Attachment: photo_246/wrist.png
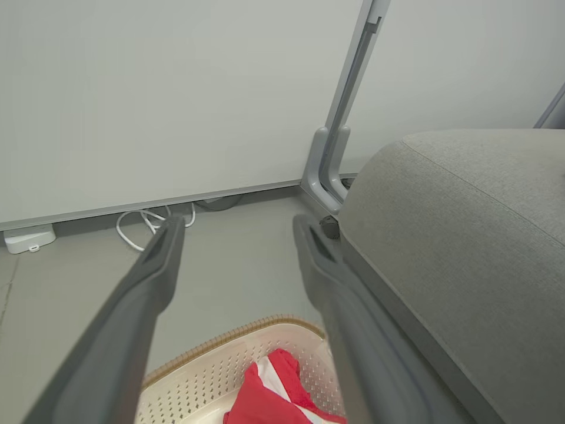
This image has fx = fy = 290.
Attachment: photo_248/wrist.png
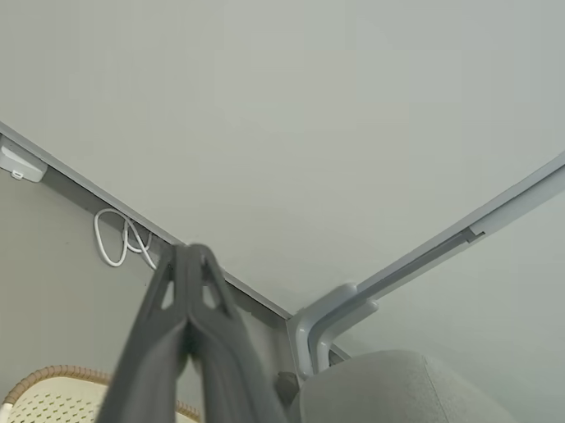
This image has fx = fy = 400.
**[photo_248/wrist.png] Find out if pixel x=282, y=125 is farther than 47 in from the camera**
nope

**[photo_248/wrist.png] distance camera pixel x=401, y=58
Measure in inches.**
around 26.6 in

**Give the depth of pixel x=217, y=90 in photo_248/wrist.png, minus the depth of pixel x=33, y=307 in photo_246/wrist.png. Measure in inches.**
7.5 in

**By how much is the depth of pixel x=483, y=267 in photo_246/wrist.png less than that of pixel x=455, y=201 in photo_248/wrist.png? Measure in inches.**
17.3 in

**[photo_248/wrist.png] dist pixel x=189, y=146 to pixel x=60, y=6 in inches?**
around 11.8 in

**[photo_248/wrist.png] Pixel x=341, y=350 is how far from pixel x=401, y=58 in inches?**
around 28.8 in

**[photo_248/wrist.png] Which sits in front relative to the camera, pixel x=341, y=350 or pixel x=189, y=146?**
pixel x=189, y=146

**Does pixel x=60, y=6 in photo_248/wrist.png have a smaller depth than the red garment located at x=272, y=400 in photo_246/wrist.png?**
nope

